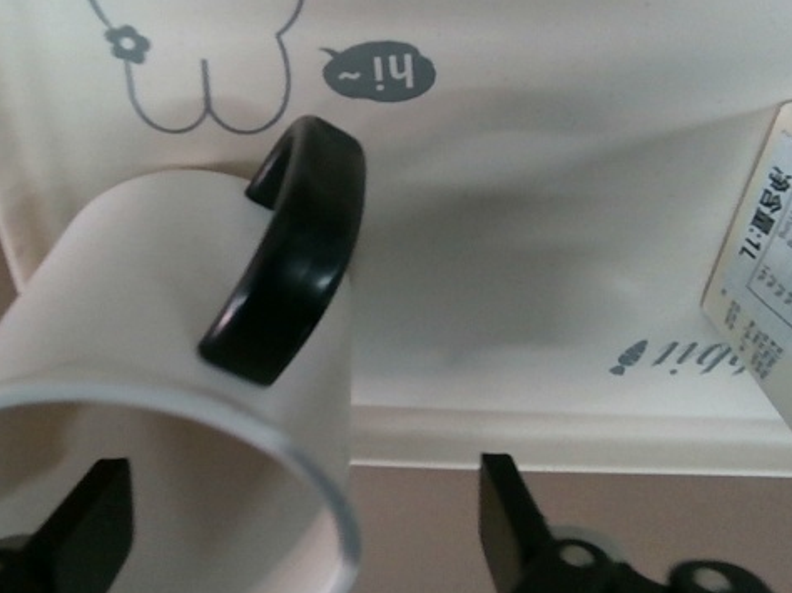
<question>Which way should I jog the tool to line it up with the tray located at 612,24, left or right?</question>
<answer>right</answer>
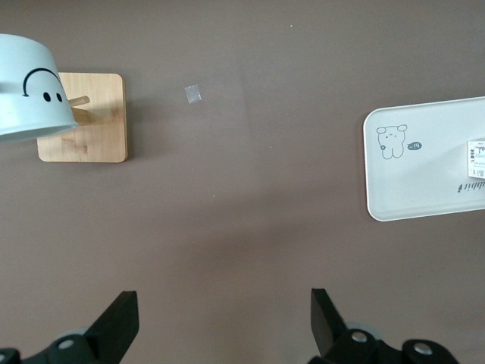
<question>Which way should I jog the tool to line it up with the cup, left or right?</question>
<answer>left</answer>
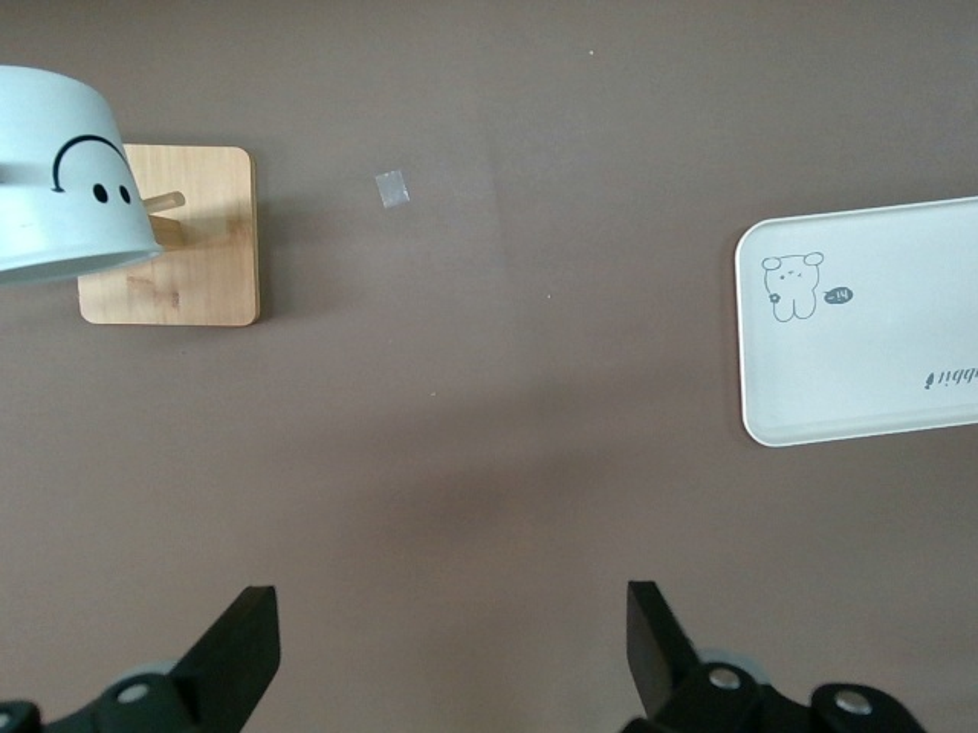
<question>Which way should I jog the tool to line it up with the cup located at 54,177, left or right?</question>
<answer>left</answer>
